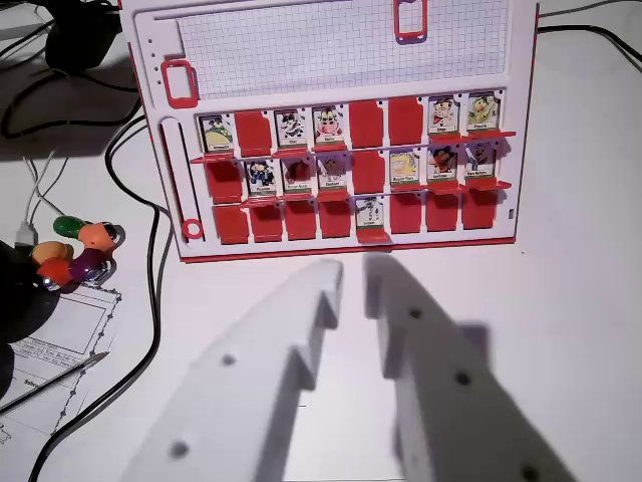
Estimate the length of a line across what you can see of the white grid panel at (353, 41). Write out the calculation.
Physical span: about 24.1 cm
Edges: (187, 57), (507, 28)
Apparent span = sqrt((507 - 187)^2 + (57 - 28)^2) = 321 px
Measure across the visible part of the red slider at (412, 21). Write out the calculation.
Physical span: about 2.3 cm
Edges: (394, 21), (426, 21)
Apparent span = 426 - 394 = 32 px
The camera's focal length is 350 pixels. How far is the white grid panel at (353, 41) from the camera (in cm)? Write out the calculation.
Distance = focal length * physical span / apparent span = 350 * 24.1 / 321 = 26.3 cm
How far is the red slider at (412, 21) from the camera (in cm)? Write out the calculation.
Distance = focal length * physical span / apparent span = 350 * 2.3 / 32 = 25.2 cm
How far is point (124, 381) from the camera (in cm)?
28.6
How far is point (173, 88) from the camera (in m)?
0.276
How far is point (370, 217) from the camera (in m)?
0.310
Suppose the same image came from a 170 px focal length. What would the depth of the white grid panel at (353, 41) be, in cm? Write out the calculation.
Distance = focal length * physical span / apparent span = 170 * 24.1 / 321 = 12.8 cm
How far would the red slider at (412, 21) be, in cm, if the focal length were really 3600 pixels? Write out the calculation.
Distance = focal length * physical span / apparent span = 3600 * 2.3 / 32 = 258.8 cm
